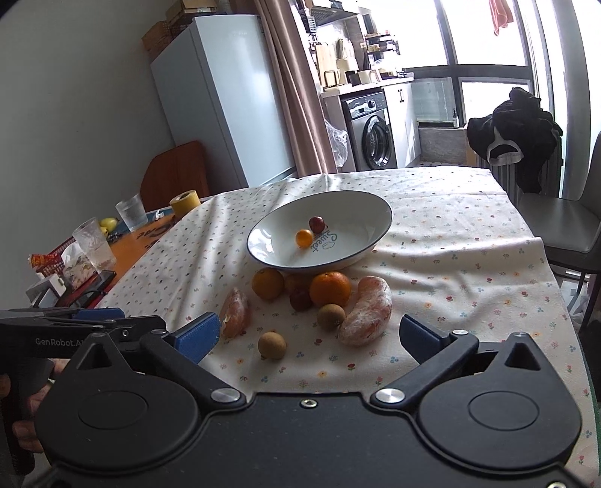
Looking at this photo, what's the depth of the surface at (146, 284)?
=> 43 centimeters
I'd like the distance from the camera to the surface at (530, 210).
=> 83 centimeters
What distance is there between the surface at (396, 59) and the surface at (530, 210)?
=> 219 centimeters
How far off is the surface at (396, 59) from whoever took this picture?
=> 221 centimeters
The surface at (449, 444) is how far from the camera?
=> 4 centimeters
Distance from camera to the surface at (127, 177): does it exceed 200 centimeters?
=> no
